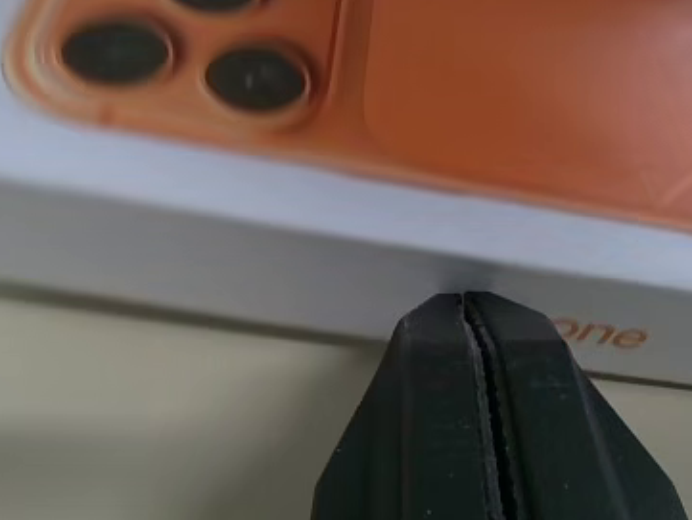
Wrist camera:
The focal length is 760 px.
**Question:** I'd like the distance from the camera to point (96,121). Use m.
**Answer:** Point (96,121) sits about 0.094 metres away.

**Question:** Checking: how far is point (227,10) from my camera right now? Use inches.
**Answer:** About 4.2 inches.

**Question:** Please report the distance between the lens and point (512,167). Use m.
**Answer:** It's about 0.098 metres away.

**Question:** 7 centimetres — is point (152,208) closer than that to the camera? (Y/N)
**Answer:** N.

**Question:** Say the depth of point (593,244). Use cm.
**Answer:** Point (593,244) sits about 9.3 centimetres away.

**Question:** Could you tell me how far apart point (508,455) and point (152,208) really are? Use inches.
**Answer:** The distance is about 2.0 inches.

